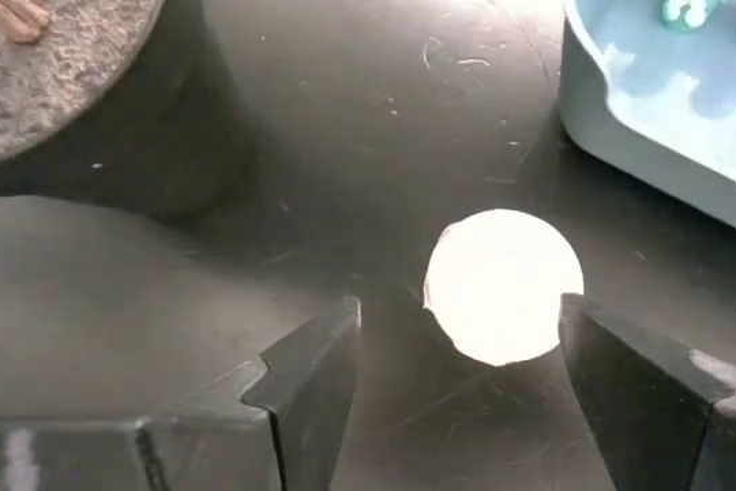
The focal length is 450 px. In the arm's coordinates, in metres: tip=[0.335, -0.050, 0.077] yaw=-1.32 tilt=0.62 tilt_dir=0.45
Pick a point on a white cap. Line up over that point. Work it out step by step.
White cap: pixel (502, 285)
Spot straight below the gripper: (472, 325)
Offset right in the image: about 0.009 m
Offset up in the image: about 0.012 m
Image right, in the arm's axes = (cos(yaw), sin(yaw)) = (cos(-1.32), sin(-1.32)) = (0.248, -0.969)
Image up, in the arm's axes = (-sin(yaw), cos(yaw)) = (0.969, 0.248)
Move = offset right * image right + offset up * image up = 0.009 * (0.248, -0.969) + 0.012 * (0.969, 0.248) = (0.014, -0.006) m
Target = tip + move = (0.335, -0.050) + (0.014, -0.006) = (0.349, -0.056) m
Distance to move = sqrt(0.014^2 + (-0.006)^2) = 0.015 m
Lined up before moving (within 0.02 m)? 0.015 < 0.02, so yes
